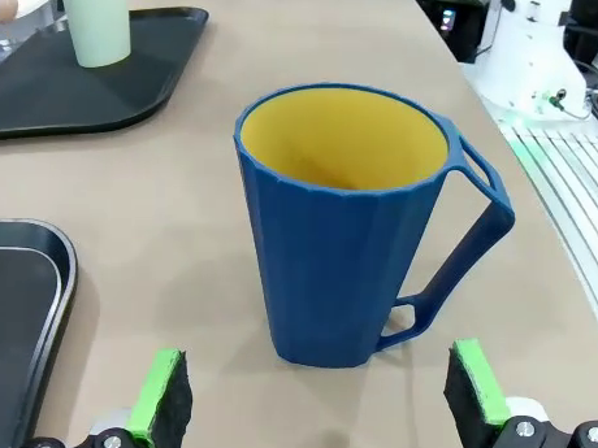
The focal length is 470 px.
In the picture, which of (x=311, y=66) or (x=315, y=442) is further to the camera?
(x=311, y=66)

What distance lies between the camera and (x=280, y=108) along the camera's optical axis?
18.0 centimetres

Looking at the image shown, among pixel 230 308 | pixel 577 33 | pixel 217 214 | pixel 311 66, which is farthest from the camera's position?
pixel 577 33

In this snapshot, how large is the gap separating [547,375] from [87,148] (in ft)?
1.206

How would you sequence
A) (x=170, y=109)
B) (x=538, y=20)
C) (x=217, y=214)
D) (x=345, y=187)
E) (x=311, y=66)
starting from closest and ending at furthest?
1. (x=345, y=187)
2. (x=217, y=214)
3. (x=170, y=109)
4. (x=311, y=66)
5. (x=538, y=20)

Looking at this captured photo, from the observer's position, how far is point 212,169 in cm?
33.9

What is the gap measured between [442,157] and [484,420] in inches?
3.59

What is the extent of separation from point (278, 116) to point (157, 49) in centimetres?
40.5

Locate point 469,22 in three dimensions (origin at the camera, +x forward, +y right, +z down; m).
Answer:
(2.443, 0.985, -1.176)

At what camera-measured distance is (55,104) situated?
41.6cm

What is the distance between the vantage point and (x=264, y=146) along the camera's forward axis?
0.589 feet

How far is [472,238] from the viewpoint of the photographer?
18.4cm

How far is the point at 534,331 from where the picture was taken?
0.235 m

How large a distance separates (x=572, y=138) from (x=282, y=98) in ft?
2.268

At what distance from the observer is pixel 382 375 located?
21.5 centimetres

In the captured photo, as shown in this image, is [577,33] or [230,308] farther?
[577,33]

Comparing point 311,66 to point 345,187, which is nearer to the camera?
point 345,187

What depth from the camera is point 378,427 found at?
195mm

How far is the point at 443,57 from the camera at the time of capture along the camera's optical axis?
1.733 feet

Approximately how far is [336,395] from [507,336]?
0.331 feet

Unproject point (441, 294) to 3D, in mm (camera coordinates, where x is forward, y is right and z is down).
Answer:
(207, 65, 32)

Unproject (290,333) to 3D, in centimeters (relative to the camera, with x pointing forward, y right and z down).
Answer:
(20.2, -0.4, 4.8)

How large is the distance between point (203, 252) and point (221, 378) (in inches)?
3.40
